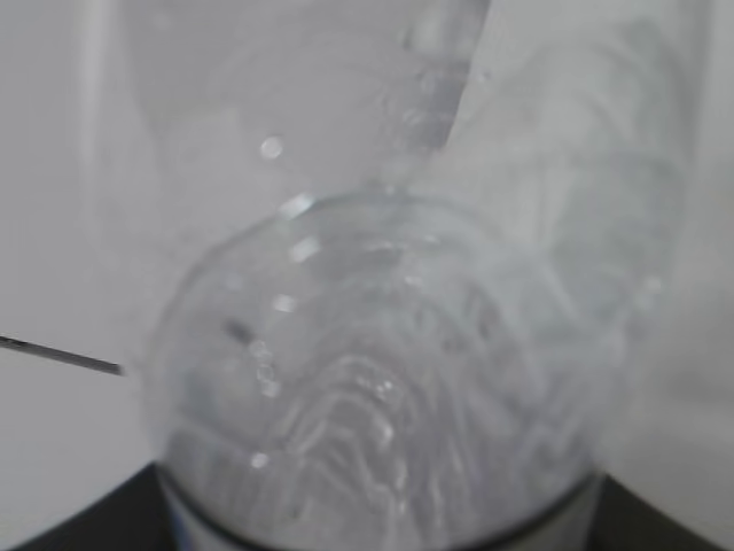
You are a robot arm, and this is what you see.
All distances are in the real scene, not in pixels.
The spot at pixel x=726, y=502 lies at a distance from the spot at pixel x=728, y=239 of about 0.078 metres.
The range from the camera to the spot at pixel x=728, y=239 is 0.179 metres.
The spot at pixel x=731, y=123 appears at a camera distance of 0.195 metres.
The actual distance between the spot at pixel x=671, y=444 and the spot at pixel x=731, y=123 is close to 0.110 metres.
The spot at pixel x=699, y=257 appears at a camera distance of 0.188 metres.
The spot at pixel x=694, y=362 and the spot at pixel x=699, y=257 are 0.035 metres apart.
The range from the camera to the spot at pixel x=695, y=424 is 0.171 metres.
